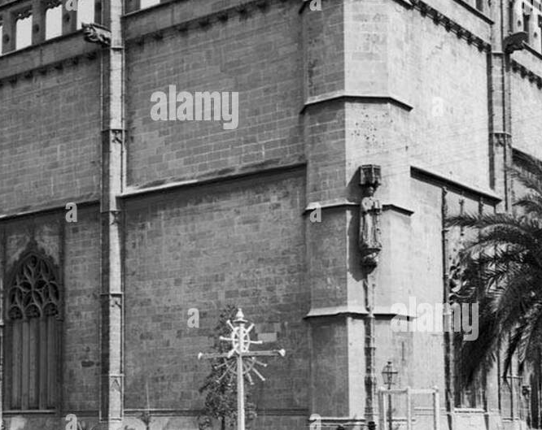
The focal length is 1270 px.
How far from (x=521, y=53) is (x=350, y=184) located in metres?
10.8

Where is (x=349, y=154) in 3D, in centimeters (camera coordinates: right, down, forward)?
(166, -129, 2709)

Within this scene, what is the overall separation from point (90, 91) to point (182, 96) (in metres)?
3.15

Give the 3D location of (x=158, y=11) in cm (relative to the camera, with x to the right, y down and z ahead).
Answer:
(-279, -505, 3139)

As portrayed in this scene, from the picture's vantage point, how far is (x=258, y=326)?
1117 inches

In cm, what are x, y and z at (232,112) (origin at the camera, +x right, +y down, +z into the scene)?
(-90, -239, 2971)

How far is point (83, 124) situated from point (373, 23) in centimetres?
918

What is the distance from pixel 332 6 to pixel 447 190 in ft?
18.7

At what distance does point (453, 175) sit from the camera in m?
30.9

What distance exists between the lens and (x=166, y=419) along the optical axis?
2985 cm

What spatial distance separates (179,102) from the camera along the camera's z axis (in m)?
31.1

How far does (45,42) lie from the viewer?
112ft

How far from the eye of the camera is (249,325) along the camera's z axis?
28.2 m

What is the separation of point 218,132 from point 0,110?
28.1ft

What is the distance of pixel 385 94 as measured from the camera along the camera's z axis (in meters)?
27.3

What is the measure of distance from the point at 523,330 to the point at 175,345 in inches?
373

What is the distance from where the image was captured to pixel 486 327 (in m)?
24.1

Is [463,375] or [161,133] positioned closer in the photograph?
[463,375]

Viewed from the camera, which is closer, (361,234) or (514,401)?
(361,234)

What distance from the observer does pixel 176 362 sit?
29.9 metres
